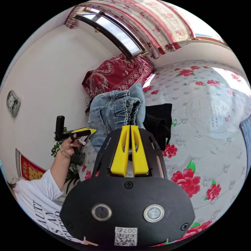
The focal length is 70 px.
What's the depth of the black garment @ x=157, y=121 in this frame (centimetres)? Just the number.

30.6

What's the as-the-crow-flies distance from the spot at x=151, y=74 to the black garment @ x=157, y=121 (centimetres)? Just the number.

139.0

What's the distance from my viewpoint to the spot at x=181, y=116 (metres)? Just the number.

0.434

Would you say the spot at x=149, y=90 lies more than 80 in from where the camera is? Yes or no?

no

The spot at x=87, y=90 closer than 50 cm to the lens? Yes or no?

no

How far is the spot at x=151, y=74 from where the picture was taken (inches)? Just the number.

46.0

